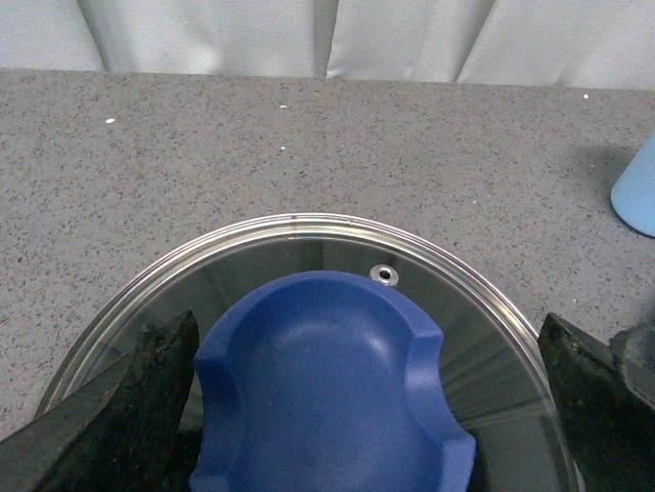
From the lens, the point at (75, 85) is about 33.7cm away.
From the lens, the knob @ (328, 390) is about 8.6cm away.
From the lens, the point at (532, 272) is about 26.8cm away.
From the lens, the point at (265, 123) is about 32.9cm away.
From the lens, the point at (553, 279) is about 26.6cm away.
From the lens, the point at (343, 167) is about 30.8cm away.
